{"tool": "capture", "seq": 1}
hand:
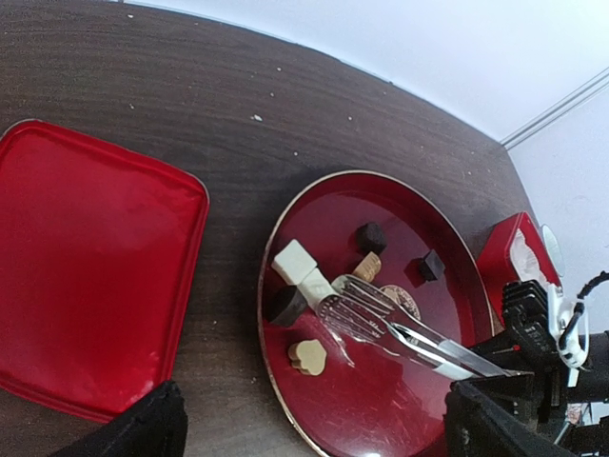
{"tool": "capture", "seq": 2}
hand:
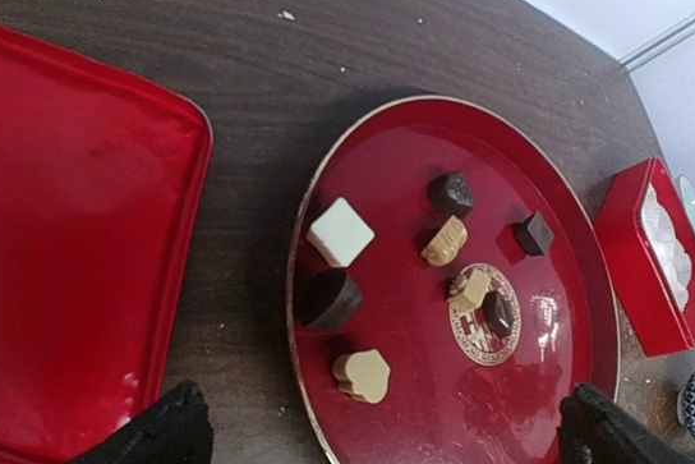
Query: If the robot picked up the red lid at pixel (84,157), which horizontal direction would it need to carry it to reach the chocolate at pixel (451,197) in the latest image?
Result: right
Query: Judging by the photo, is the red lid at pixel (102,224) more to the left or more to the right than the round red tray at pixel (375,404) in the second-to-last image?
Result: left
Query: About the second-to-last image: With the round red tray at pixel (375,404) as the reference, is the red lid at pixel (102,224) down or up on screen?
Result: up
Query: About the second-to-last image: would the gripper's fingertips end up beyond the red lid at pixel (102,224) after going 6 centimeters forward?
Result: no
